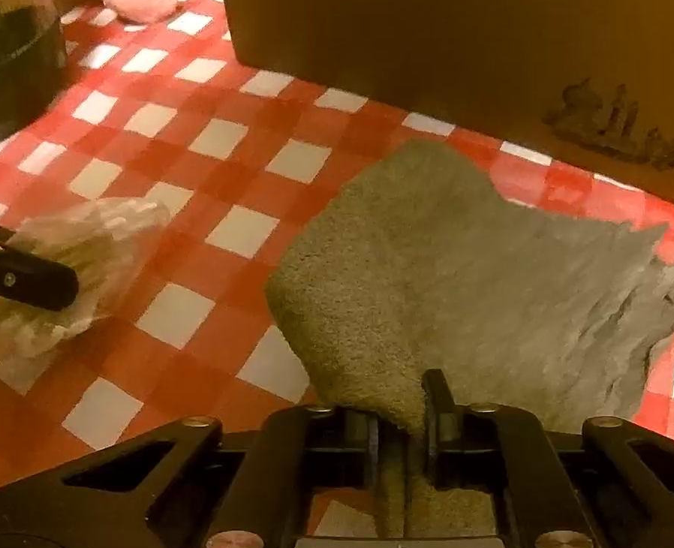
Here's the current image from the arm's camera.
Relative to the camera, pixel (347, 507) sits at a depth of 17.9 centimeters.
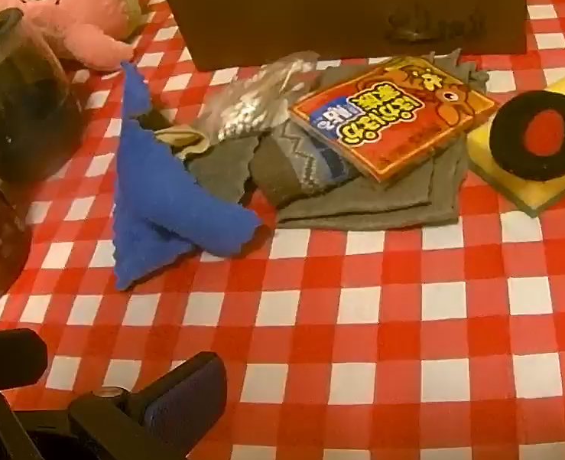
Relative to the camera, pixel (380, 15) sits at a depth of 48.1 centimeters.
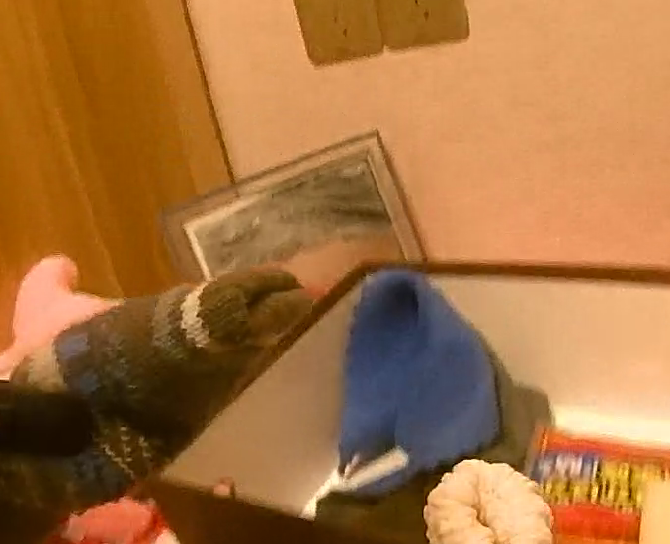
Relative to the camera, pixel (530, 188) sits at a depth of 66.3 centimeters.
